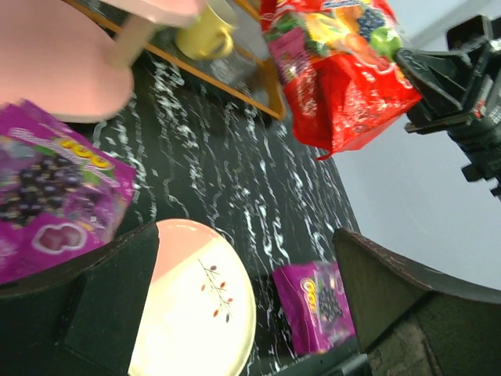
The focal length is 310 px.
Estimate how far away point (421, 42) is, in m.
0.87
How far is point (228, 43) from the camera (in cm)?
52.3
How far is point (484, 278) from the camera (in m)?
0.70
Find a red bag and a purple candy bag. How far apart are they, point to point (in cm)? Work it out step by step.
Red bag: at (333, 47), depth ≈ 24.5 cm
Purple candy bag: at (314, 301), depth ≈ 47.3 cm
Offset across the image ≈ 29.0 cm
Depth offset = 47.3 - 24.5 = 22.8 cm
Total distance = sqrt(offset across the image^2 + depth offset^2) = sqrt(29.0^2 + 22.8^2) = 36.9 cm
